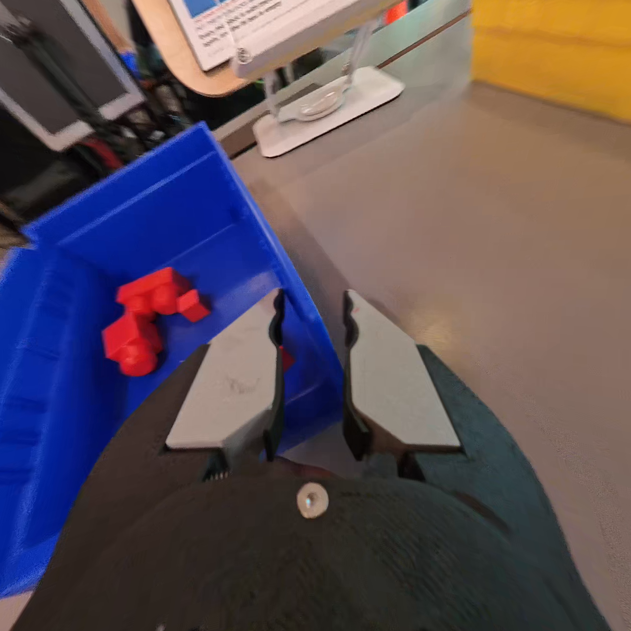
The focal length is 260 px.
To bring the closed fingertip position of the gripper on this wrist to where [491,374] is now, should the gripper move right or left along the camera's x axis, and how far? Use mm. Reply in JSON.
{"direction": "right", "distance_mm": 105}

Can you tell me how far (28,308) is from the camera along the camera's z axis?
22.1cm

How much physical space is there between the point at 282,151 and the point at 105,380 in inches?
14.53

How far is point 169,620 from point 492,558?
0.163 ft

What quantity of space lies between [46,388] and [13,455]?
0.05m

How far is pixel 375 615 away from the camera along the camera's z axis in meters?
0.04

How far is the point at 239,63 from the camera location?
277 millimetres

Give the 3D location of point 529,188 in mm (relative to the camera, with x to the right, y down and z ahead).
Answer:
(179, -106, 220)

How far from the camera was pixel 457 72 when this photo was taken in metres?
0.36

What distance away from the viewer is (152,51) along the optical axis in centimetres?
136.2

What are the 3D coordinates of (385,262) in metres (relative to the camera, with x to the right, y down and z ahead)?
(0.061, -0.046, 0.229)

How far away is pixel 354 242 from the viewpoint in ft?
0.83

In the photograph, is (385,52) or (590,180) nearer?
(590,180)

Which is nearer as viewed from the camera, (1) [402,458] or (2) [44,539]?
(1) [402,458]

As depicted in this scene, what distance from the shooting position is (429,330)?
0.18 metres

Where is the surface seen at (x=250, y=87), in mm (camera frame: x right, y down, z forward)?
(-346, -1208, 1403)

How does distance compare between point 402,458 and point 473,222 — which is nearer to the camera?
point 402,458

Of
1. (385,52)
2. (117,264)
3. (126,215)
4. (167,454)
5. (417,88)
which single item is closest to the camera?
(167,454)

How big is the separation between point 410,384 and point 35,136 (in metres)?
2.17

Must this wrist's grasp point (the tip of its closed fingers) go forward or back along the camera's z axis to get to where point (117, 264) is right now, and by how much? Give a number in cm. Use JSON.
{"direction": "forward", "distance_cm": 16.4}

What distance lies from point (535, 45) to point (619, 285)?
0.26 m

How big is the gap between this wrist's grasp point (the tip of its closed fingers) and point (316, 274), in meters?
0.10

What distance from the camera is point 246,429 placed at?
6.7 cm

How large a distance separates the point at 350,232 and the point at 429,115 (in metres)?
0.20

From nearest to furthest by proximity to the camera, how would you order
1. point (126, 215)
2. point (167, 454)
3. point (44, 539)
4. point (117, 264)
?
point (167, 454)
point (44, 539)
point (126, 215)
point (117, 264)

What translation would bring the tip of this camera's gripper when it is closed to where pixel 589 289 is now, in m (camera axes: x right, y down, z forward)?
(0.172, -0.002, 0.013)

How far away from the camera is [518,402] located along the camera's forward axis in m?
0.15
